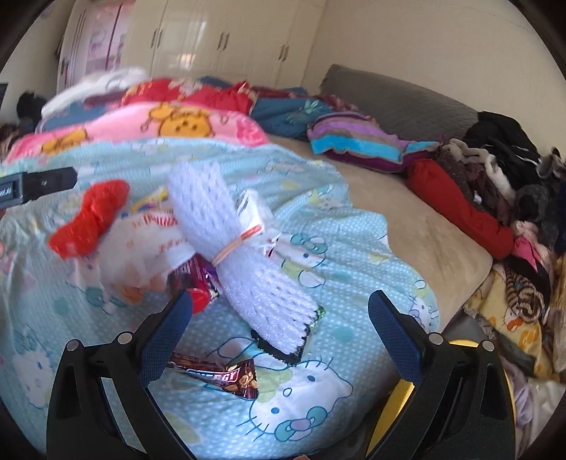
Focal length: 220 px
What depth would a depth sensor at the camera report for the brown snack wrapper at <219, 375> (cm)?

12.3

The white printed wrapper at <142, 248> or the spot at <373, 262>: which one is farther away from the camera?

spot at <373, 262>

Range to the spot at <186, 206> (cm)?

13.9

